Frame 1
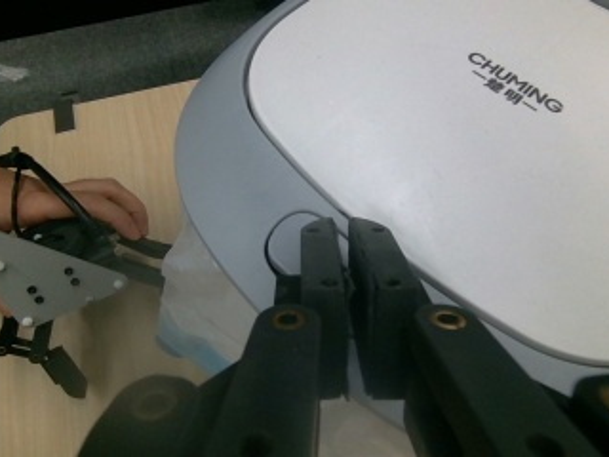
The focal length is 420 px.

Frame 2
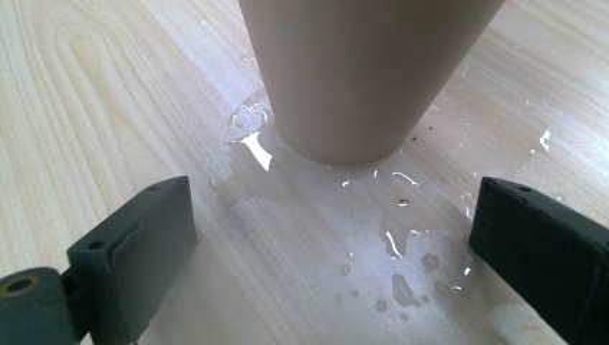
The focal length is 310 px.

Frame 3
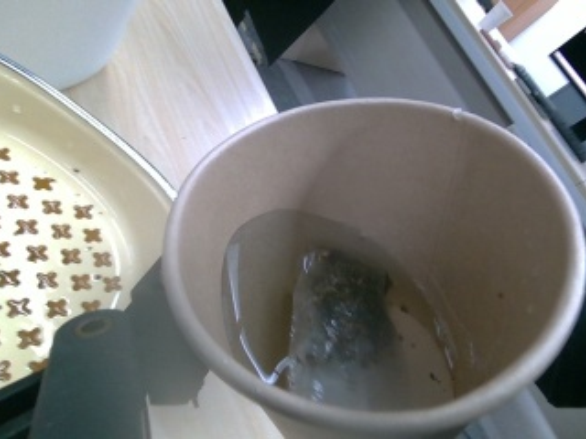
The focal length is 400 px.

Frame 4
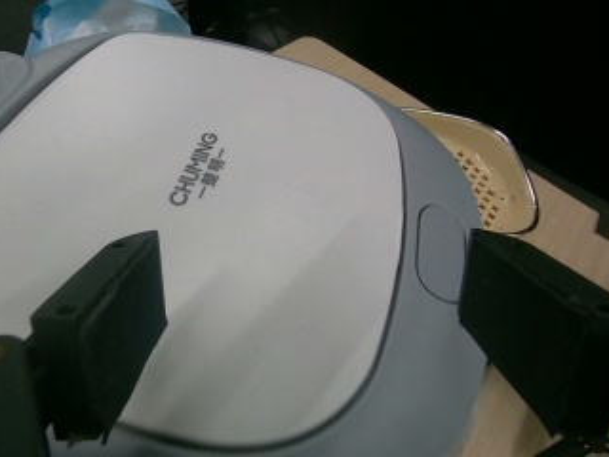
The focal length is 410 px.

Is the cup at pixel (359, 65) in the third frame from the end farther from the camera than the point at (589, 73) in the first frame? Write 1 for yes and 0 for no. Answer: 0
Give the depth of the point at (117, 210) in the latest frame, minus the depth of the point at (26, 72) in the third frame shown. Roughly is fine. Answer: -41 mm
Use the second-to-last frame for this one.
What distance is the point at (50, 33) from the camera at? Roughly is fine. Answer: Roughly 255 mm
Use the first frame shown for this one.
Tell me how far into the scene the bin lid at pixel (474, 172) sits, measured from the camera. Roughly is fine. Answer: Roughly 113 mm
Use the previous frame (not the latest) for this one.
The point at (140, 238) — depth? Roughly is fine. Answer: Roughly 172 mm
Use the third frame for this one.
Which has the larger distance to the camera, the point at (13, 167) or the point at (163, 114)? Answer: The point at (163, 114)
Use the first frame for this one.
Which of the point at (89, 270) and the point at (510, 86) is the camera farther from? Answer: The point at (89, 270)
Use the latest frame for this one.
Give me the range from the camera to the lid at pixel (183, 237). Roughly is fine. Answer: Roughly 117 mm
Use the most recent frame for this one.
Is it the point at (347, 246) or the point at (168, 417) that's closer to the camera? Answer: The point at (168, 417)
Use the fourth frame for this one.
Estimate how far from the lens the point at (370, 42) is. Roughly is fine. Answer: Roughly 1200 mm
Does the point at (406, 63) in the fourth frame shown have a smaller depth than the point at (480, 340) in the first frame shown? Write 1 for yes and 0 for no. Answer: 0
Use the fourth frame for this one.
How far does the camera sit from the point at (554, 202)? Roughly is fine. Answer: Roughly 578 mm
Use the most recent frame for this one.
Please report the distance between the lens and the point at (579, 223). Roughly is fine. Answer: Roughly 574 mm
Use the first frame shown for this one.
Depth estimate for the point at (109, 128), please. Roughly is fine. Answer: Roughly 453 mm
